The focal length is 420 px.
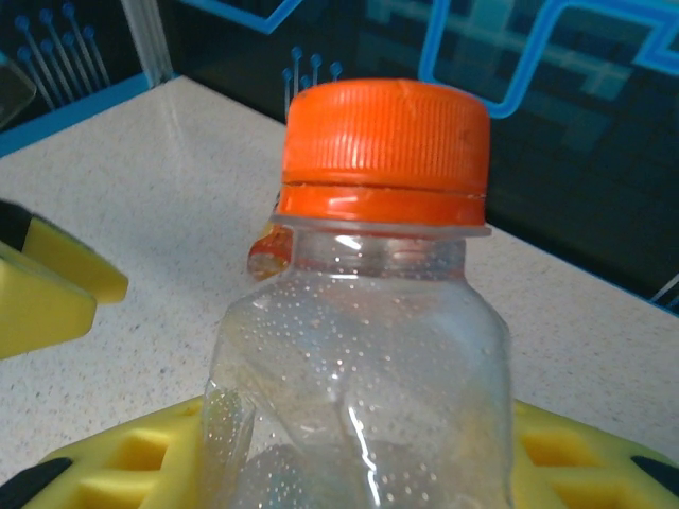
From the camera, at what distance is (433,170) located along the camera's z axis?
6.7cm

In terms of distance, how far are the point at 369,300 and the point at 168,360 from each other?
41.6 centimetres

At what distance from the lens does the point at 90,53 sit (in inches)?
28.40

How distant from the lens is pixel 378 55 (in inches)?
21.77

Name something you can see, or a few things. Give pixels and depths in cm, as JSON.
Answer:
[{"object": "bottle", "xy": [361, 382], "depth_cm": 6.3}]

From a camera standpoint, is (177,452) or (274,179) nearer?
(177,452)

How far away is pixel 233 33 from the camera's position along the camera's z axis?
2.216ft

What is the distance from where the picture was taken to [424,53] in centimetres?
51.5

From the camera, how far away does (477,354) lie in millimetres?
72

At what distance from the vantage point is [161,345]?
0.441m

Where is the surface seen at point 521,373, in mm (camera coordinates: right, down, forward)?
(196, 125, 448)

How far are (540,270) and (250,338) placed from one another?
1.806 feet

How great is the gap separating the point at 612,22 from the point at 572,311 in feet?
1.026

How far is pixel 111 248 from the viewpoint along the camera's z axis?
20.45 inches

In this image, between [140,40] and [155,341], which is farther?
[140,40]

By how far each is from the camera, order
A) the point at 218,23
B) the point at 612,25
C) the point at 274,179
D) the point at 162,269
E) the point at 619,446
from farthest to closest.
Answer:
the point at 218,23, the point at 274,179, the point at 162,269, the point at 612,25, the point at 619,446

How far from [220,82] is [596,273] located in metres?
0.700

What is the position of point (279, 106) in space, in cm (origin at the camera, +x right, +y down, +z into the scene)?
(-10.6, -26.3, 71.6)
